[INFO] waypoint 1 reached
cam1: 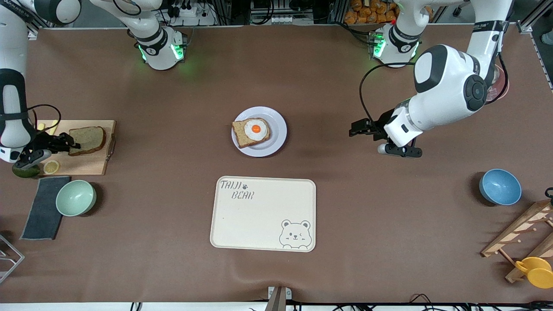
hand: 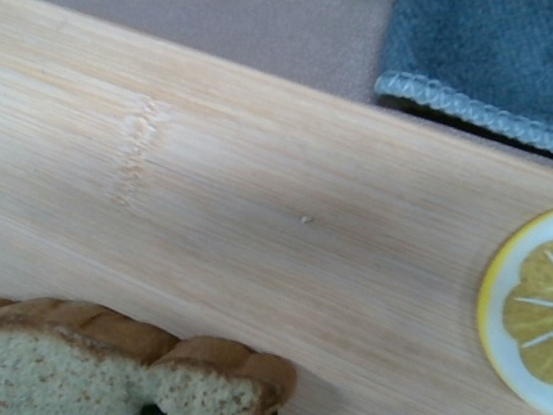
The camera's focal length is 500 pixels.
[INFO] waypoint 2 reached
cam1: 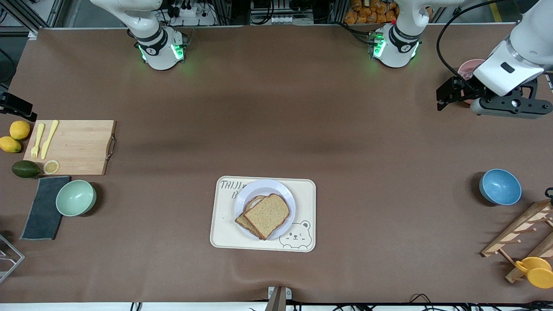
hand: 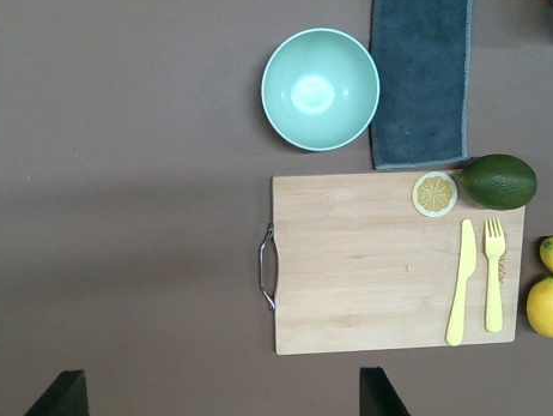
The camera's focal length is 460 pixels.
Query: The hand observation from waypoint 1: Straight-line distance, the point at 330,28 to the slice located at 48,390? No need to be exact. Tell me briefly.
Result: My estimate is 14 cm.
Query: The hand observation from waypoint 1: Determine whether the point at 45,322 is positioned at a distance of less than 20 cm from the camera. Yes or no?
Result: yes
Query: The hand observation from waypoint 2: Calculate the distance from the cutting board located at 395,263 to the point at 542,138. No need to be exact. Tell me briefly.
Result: I get 25 cm.
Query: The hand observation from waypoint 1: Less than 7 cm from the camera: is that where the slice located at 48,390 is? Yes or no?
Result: no
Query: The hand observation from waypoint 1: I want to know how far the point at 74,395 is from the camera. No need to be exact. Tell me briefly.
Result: It's about 14 cm away.
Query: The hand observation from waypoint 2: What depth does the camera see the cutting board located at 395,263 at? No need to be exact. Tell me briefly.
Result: 61 cm from the camera.
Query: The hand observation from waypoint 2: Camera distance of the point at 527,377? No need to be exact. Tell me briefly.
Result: Around 66 cm.
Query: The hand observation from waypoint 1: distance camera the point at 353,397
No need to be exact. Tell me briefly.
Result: It's roughly 14 cm from the lens.
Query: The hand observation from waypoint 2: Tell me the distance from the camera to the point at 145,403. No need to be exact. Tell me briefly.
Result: About 61 cm from the camera.
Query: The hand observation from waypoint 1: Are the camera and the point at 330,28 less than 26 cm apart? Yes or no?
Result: yes
